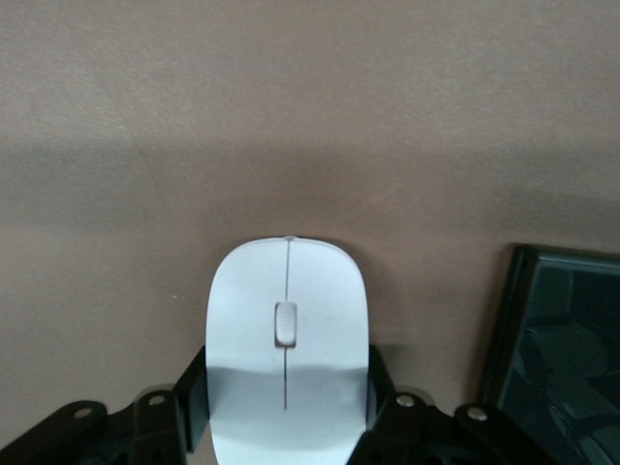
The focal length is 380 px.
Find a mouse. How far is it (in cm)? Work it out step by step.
Position in the image: (287, 344)
Edges: (205, 350), (367, 350)
Size in the image = 367 - 205 = 162 px
True size ~ 5.4 cm
Depth = focal length * true size / size in the image = 380 * 5.4 / 162 = 12.7 cm
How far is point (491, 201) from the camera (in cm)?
13.0
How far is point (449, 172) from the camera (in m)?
0.128
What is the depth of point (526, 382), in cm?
13.7
